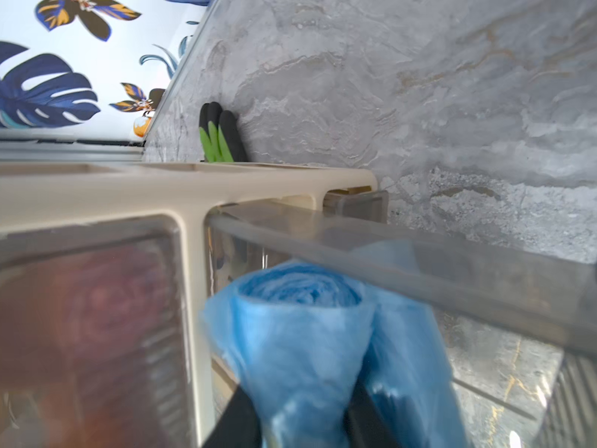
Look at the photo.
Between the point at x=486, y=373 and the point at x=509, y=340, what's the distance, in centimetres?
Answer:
2.9
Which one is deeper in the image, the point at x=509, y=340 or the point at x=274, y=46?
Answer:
point at x=274, y=46
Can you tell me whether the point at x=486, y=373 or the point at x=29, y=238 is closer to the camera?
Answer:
point at x=29, y=238
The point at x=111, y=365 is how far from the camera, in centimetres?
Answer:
8.6
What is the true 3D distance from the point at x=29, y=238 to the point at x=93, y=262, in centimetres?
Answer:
1.6
